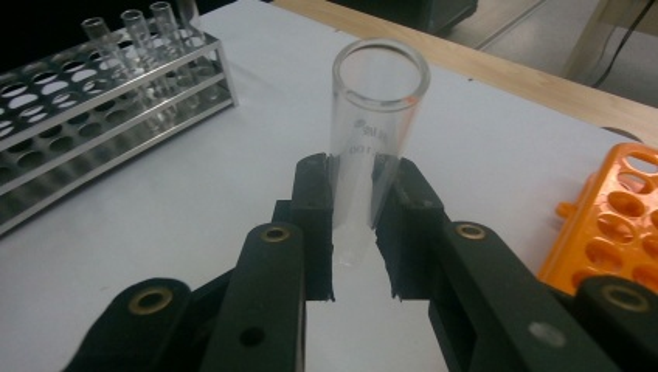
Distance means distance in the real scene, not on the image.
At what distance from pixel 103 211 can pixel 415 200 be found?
0.287 meters

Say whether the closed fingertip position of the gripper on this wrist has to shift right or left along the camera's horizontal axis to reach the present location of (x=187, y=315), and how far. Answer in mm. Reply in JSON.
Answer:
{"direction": "left", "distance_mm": 33}

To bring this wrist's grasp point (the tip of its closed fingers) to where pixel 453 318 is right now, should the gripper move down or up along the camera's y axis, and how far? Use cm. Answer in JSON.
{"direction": "down", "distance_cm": 2.2}

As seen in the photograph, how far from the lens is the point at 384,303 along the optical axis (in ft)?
0.717

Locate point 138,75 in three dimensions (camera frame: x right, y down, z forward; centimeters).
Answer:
(-15.8, -9.2, 28.0)

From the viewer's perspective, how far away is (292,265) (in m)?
0.064

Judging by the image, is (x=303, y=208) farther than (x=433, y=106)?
No

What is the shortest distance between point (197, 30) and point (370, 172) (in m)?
0.293

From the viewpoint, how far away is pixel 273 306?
54 millimetres

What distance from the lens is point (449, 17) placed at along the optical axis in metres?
1.671

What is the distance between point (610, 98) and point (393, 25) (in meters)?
0.296

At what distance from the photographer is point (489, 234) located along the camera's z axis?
7.4 centimetres

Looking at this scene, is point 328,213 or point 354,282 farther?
point 354,282

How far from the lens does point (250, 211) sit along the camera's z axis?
27.2 cm

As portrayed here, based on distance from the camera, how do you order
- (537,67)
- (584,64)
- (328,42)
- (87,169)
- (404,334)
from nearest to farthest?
(404,334), (87,169), (328,42), (584,64), (537,67)

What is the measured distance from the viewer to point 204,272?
0.783ft

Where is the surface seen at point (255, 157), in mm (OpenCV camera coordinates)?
(-68, -26, 312)

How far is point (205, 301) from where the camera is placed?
67mm

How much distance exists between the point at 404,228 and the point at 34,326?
0.870ft

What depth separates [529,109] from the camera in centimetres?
33.9

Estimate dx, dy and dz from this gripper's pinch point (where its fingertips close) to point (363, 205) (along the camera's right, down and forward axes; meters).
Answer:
(0.000, -0.001, -0.025)

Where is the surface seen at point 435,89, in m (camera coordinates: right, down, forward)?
(0.117, -0.106, 0.368)

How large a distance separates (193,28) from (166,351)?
31.4cm

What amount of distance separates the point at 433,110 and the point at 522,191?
11.9 centimetres

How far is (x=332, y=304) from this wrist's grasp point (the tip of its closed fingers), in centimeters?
12.9

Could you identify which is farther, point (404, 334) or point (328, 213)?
point (404, 334)

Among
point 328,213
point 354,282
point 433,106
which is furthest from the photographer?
point 433,106
